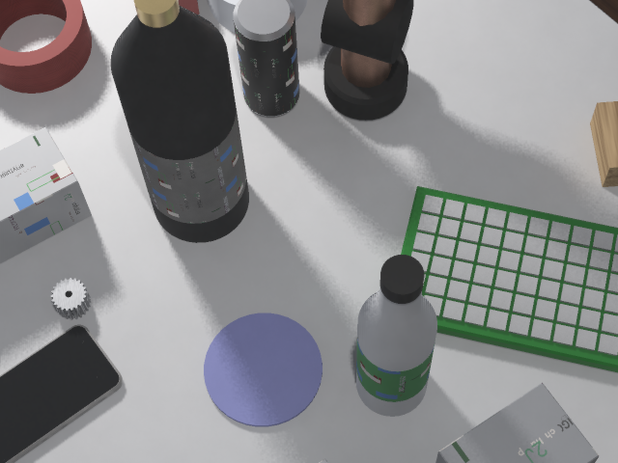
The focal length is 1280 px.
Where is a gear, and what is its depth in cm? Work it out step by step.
Location: (70, 298)
Endpoints: (61, 280), (80, 317)
Apparent size = √((80 - 61)² + (317 - 280)²) = 42 px
Physical size ≈ 3.6 cm
Depth = focal length · physical size / apparent size = 1280 · 3.6 / 42 = 109.7 cm
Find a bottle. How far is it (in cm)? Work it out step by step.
Location: (395, 340)
Endpoints: (357, 334), (434, 336)
Apparent size = √((434 - 357)² + (336 - 334)²) = 77 px
Physical size ≈ 5.7 cm
Depth = focal length · physical size / apparent size = 1280 · 5.7 / 77 = 94.8 cm
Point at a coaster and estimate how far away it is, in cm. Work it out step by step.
Location: (263, 369)
Endpoints: (204, 369), (322, 369)
Apparent size = 322 - 204 = 118 px
Physical size ≈ 10.0 cm
Depth = focal length · physical size / apparent size = 1280 · 10.0 / 118 = 108.5 cm
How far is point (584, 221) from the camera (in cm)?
112.9
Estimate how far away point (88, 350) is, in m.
1.095
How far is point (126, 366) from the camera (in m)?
1.097
